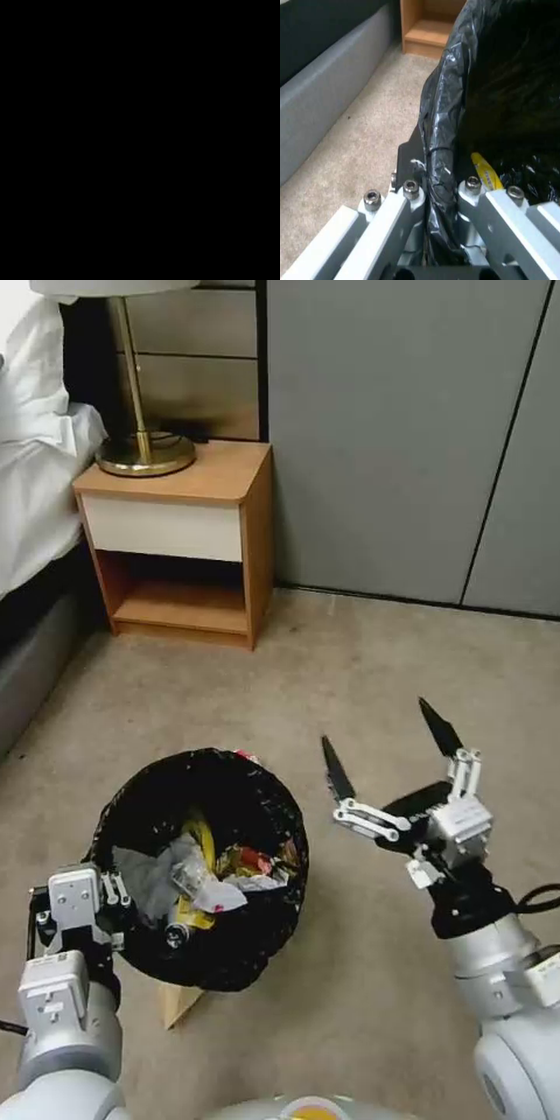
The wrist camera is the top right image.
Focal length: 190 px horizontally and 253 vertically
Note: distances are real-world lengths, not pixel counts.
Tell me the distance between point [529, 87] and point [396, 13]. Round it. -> 78 cm or so.
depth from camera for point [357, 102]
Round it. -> That's 65 cm.
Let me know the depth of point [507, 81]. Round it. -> The camera is 19 cm from point [507, 81].
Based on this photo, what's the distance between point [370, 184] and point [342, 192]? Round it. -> 7 cm or so.
